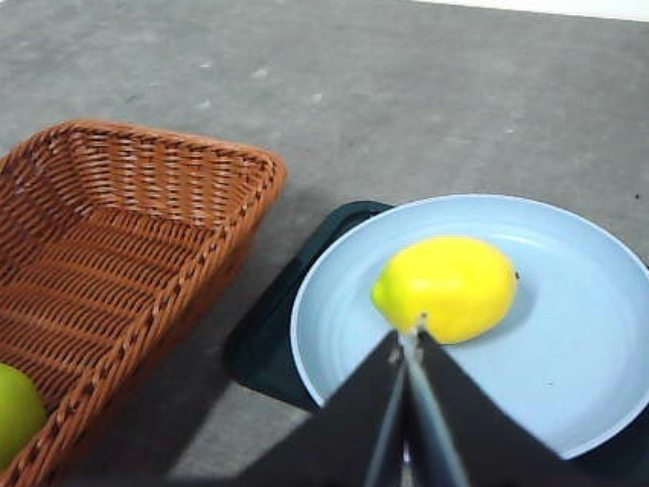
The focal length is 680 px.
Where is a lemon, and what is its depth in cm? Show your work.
Pixel: (453, 282)
Endpoints: (384, 268), (509, 305)
Size in the image = sqrt((509 - 384)^2 + (305 - 268)^2) = 130 px
Physical size: about 6.8 cm
Depth = focal length * physical size / size in the image = 680 * 6.8 / 130 = 35.6 cm
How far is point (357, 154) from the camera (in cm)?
54.2
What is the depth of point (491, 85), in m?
0.611
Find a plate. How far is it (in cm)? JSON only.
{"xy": [572, 366], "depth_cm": 35.7}
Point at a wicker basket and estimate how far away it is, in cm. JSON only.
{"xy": [81, 254], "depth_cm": 45.7}
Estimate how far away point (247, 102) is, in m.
0.620
